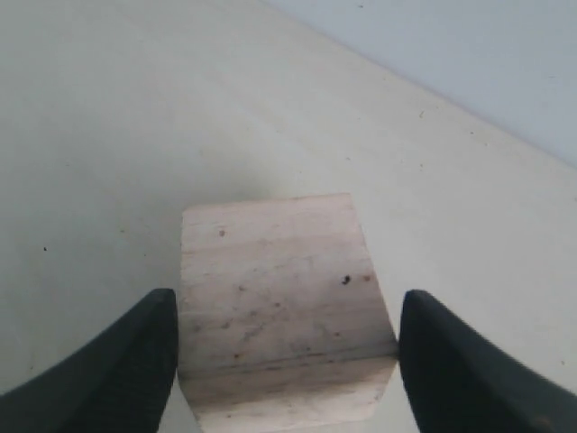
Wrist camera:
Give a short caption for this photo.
Pale block between dark gripper fingers
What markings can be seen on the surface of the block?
small dark spots
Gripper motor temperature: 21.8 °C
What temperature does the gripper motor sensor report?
The gripper motor sensor reports 21.8 °C.
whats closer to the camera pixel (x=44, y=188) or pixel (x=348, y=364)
pixel (x=348, y=364)
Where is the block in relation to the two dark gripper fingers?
The block is between the two dark gripper fingers.
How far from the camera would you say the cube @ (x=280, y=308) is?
13 cm
